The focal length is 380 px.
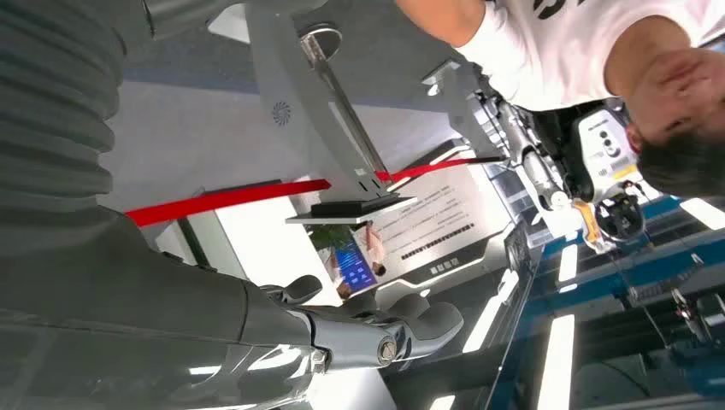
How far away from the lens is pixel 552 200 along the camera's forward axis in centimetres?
172.3

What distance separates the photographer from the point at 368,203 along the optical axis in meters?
1.357
